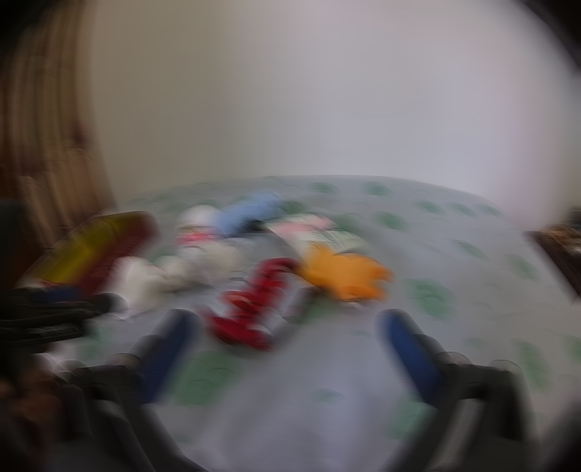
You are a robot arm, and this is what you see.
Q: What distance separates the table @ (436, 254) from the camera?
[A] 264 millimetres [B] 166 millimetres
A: A
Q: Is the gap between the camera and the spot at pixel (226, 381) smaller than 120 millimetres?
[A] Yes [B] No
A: B
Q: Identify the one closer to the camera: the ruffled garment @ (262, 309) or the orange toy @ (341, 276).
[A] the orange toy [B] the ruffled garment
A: B
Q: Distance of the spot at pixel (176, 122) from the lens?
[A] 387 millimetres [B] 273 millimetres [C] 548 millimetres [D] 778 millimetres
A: C
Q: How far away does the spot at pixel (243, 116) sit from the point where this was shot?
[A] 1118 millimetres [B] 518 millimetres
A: B
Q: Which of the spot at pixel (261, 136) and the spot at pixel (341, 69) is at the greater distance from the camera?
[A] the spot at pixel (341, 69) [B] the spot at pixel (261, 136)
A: B
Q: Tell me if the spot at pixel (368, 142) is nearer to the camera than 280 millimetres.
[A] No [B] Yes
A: A
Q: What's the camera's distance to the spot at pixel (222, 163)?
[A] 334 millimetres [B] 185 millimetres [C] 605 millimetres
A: C
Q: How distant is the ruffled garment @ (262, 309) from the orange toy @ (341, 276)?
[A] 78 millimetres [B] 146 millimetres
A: A
